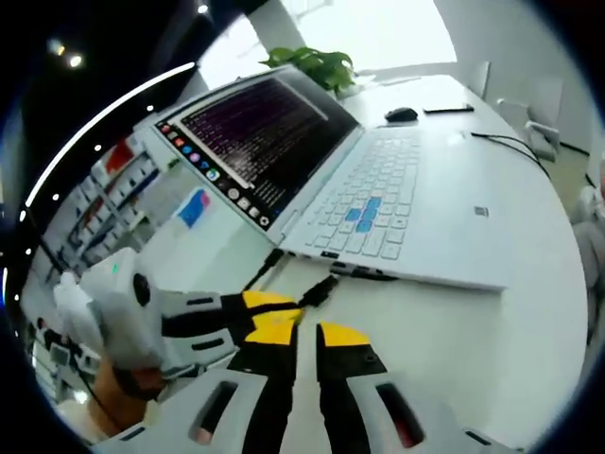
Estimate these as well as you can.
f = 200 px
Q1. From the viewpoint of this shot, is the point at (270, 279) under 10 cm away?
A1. no

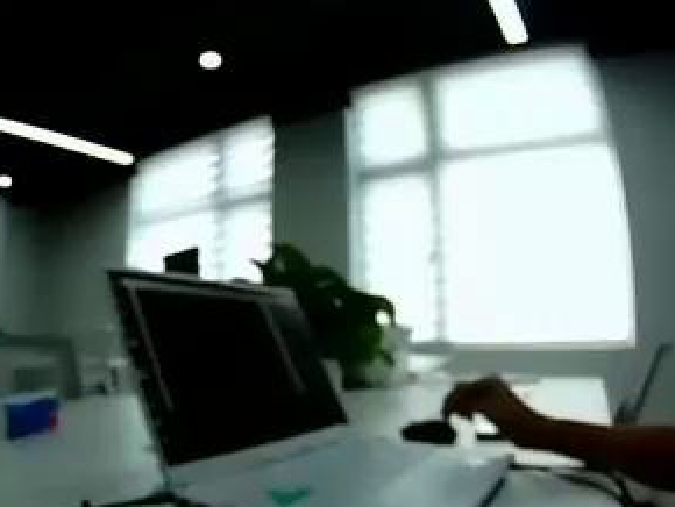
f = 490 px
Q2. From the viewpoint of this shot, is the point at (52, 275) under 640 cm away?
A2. yes

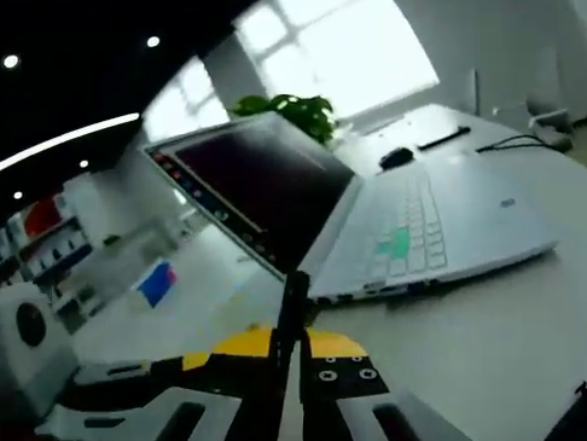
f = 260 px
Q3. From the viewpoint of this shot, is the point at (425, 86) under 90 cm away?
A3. no

